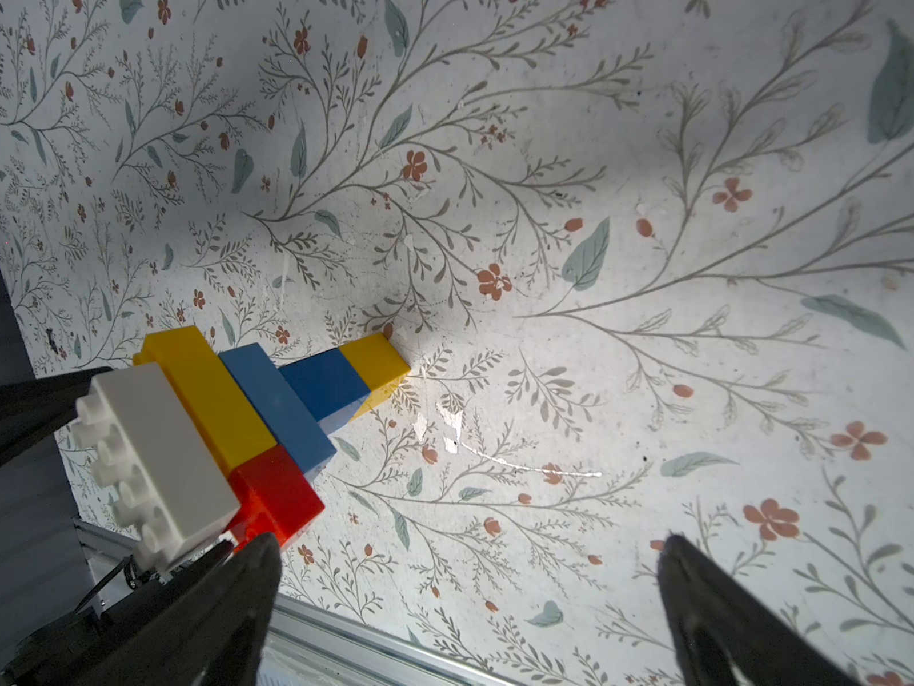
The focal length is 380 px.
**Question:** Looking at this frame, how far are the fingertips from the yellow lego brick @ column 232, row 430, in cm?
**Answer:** My estimate: 11.3 centimetres.

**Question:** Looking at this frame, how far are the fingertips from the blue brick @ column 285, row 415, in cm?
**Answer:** My estimate: 11.4 centimetres.

